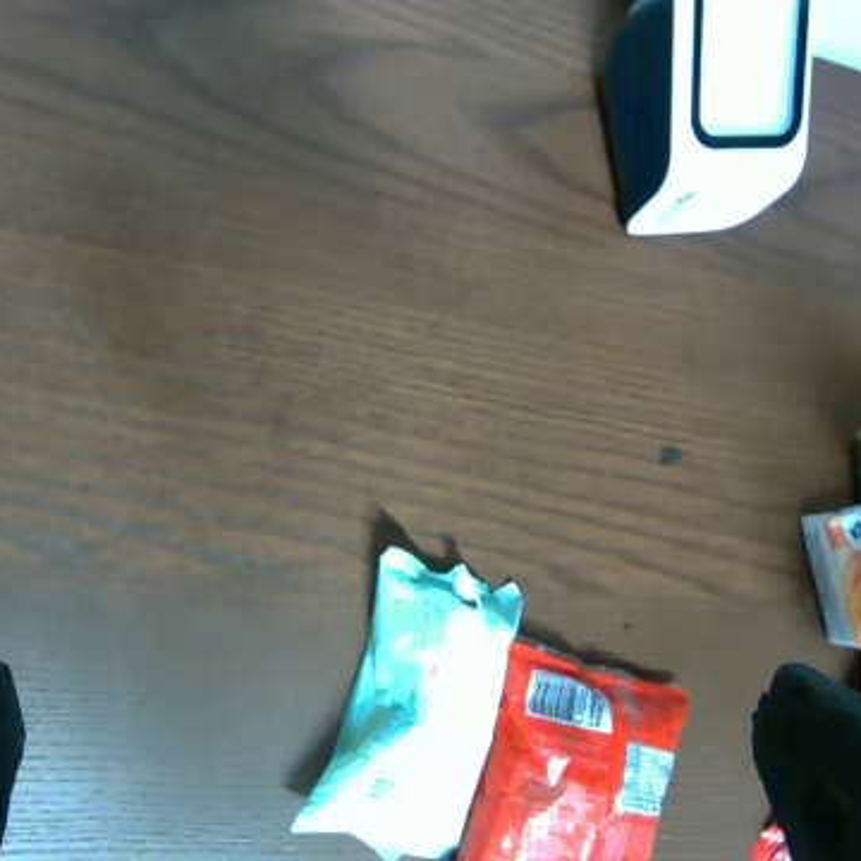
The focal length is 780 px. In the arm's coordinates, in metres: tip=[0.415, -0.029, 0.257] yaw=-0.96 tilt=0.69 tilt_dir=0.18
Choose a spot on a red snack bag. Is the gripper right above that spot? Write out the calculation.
Red snack bag: pixel (591, 721)
Going straight down, the gripper lands at: (180, 596)
Error right in the picture ≈ 0.189 m
Error up in the picture ≈ -0.058 m
Picture right, in the arm's axes = (cos(yaw), sin(yaw)) = (cos(-0.96), sin(-0.96)) = (0.574, -0.819)
Picture up, in the arm's axes = (-sin(yaw), cos(yaw)) = (0.819, 0.574)
Move = error right · picture right + error up · picture up = 0.189 · (0.574, -0.819) + (-0.058) · (0.819, 0.574) = (0.061, -0.188) m
New position = tip + move = (0.415, -0.029) + (0.061, -0.188) = (0.476, -0.217) m
Length of the move = √(0.061² + (-0.188)²) = 0.198 m
Lined up (within 0.02 m)? 0.198 ≥ 0.02, so no
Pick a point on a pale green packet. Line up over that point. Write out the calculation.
Pale green packet: pixel (393, 790)
Going straight down, the gripper lands at: (180, 596)
Error right in the picture ≈ 0.092 m
Error up in the picture ≈ -0.083 m
Picture right, in the arm's axes = (cos(yaw), sin(yaw)) = (cos(-0.96), sin(-0.96)) = (0.574, -0.819)
Picture up, in the arm's axes = (-sin(yaw), cos(yaw)) = (0.819, 0.574)
Move = error right · picture right + error up · picture up = 0.092 · (0.574, -0.819) + (-0.083) · (0.819, 0.574) = (-0.015, -0.123) m
New position = tip + move = (0.415, -0.029) + (-0.015, -0.123) = (0.400, -0.152) m
Length of the move = √((-0.015)² + (-0.123)²) = 0.124 m
Lined up before the move (within 0.02 m)? 0.124 ≥ 0.02, so no
